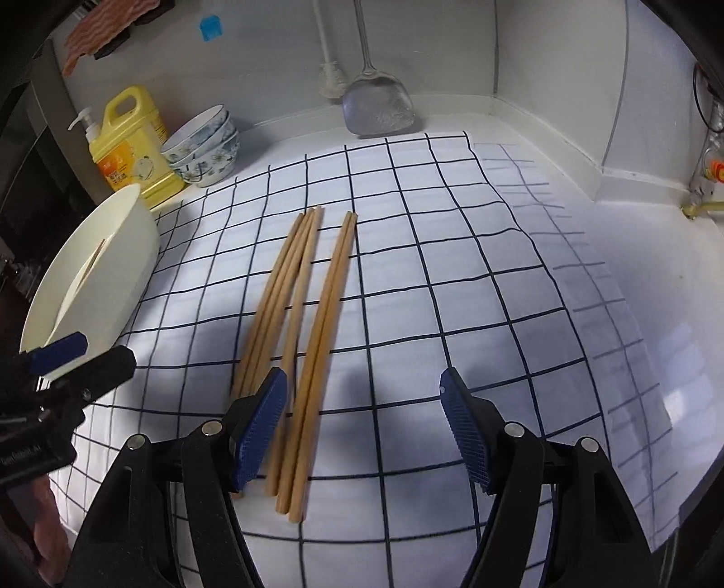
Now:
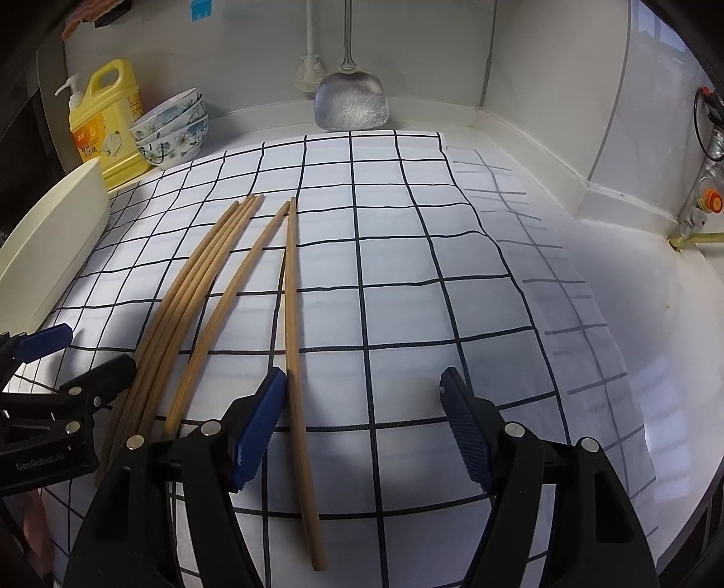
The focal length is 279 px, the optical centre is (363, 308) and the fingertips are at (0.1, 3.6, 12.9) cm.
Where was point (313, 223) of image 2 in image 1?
[376, 231]
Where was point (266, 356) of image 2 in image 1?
[363, 350]
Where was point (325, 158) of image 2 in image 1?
[368, 166]
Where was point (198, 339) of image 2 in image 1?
[291, 345]
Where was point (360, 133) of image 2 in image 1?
[395, 139]
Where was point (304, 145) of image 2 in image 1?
[346, 155]
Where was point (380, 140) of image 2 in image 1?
[414, 145]
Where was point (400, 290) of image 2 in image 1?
[460, 286]
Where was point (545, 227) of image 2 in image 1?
[569, 214]
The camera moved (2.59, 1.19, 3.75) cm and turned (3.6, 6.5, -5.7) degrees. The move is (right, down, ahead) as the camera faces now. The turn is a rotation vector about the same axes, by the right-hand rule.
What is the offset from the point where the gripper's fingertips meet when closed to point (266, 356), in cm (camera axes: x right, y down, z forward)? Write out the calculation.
Match in image 1: (363, 350)
Lens distortion: too large to triangulate
Estimated depth ≈ 13.1 cm
Right of the camera ≈ -4.8 cm
Down from the camera ≈ 2.3 cm
Offset = (right, down, depth) − fingertips = (-4.8, 2.3, 13.1) − (0.1, 3.6, 12.9) = (-4.9, -1.3, 0.2) cm
Between the fingers? maybe
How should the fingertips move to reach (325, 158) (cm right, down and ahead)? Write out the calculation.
Match in image 1: (368, 166)
Lens distortion: too large to triangulate
Estimated depth ≈ 24.5 cm
Right of the camera ≈ -3.7 cm
Down from the camera ≈ -14.8 cm
Offset = (right, down, depth) − fingertips = (-3.7, -14.8, 24.5) − (0.1, 3.6, 12.9) = (-3.8, -18.4, 11.6) cm
Between the fingers? no
